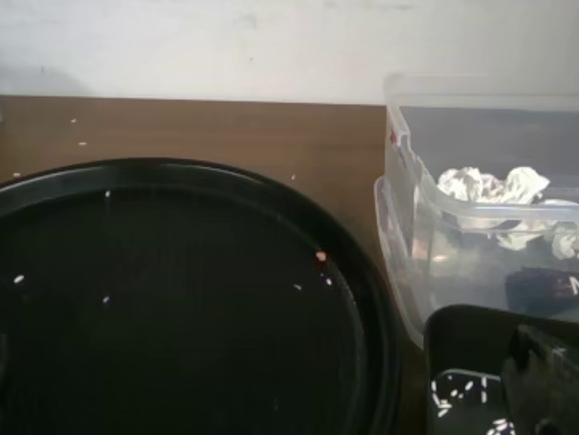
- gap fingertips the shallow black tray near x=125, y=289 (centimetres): 27
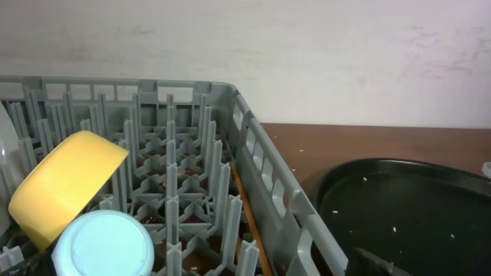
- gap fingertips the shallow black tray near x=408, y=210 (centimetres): 42
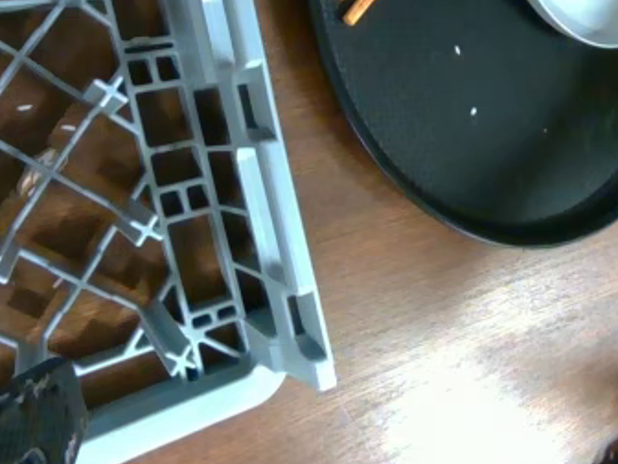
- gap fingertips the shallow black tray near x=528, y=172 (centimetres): 36
